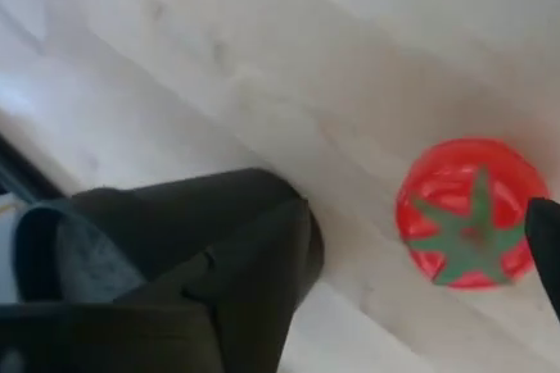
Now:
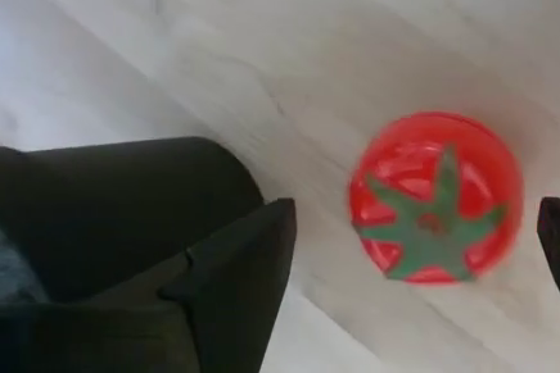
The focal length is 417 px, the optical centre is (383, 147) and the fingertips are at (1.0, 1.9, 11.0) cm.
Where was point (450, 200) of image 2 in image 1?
[485, 214]
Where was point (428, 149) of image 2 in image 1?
[463, 170]
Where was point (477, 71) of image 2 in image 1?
[502, 100]
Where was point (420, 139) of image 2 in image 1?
[455, 162]
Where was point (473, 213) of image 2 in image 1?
[505, 224]
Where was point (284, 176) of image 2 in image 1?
[337, 200]
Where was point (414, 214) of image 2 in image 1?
[454, 227]
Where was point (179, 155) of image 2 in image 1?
[239, 186]
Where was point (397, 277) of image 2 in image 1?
[442, 283]
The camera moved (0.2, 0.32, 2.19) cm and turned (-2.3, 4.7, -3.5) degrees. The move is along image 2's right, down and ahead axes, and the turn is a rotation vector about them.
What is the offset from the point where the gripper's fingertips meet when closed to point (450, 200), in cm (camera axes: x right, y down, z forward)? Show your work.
Same point in image 1: (485, 214)
Lens distortion: small
Corrected for the turn = (485, 214) rotated by (2.3, -4.7, 3.5) degrees = (445, 201)
Parallax in x = 445 - 450 = -5 px, too small to triangulate
Estimated depth ≈ 11.5 cm
Right of the camera = (x - centre x) × depth / focal length = (450 - 383) × 11.5 / 417 = 1.8 cm
Down from the camera = (y - centre y) × depth / focal length = (200 - 147) × 11.5 / 417 = 1.5 cm
Offset = (right, down, depth) - fingertips = (1.8, 1.5, 11.5) - (1.0, 1.9, 11.0) = (0.8, -0.4, 0.5) cm
Would closing now pinch that exact spot? maybe
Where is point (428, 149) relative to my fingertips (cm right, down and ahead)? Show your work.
Same point in image 1: (463, 170)
Lens distortion: small
Corrected for the turn = (463, 170) rotated by (2.3, -4.7, 3.5) degrees = (427, 157)
Parallax in y = 157 - 149 = 8 px, too small to triangulate
Estimated depth ≈ 11.8 cm
Right of the camera = (x - centre x) × depth / focal length = (428 - 383) × 11.8 / 417 = 1.3 cm
Down from the camera = (y - centre y) × depth / focal length = (149 - 147) × 11.8 / 417 = 0.1 cm
Offset = (right, down, depth) - fingertips = (1.3, 0.1, 11.8) - (1.0, 1.9, 11.0) = (0.3, -1.8, 0.8) cm
Would closing now pinch that exact spot? maybe
